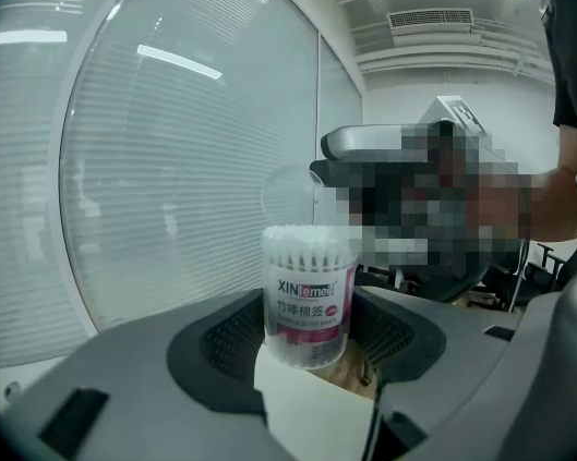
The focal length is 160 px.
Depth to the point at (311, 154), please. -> Around 871 millimeters.
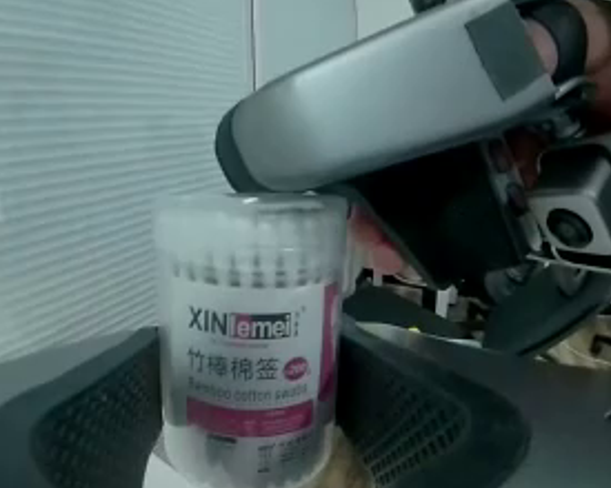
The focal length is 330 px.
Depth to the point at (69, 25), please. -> Around 378 millimeters.
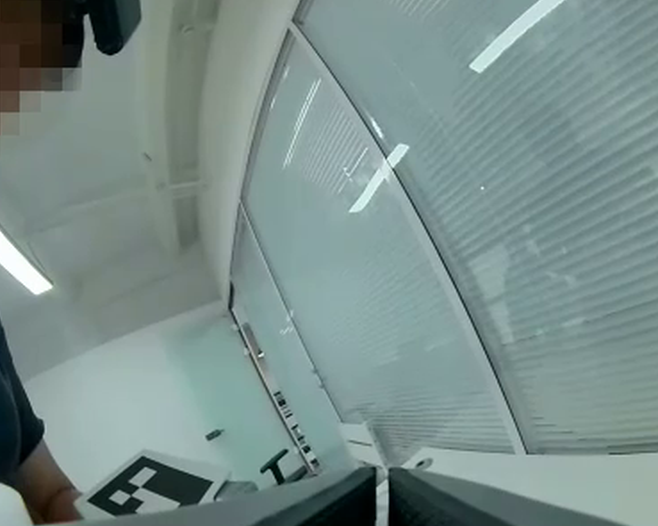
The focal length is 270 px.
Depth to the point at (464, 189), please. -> Around 528 millimeters.
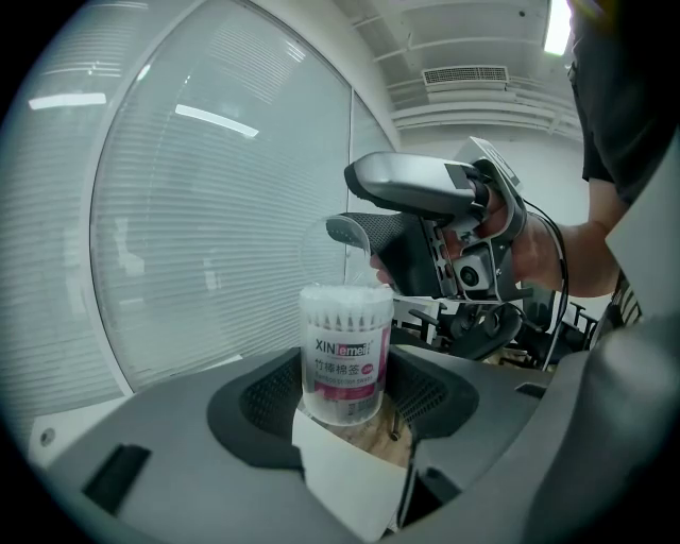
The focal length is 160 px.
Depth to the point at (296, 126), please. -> Around 546 millimeters.
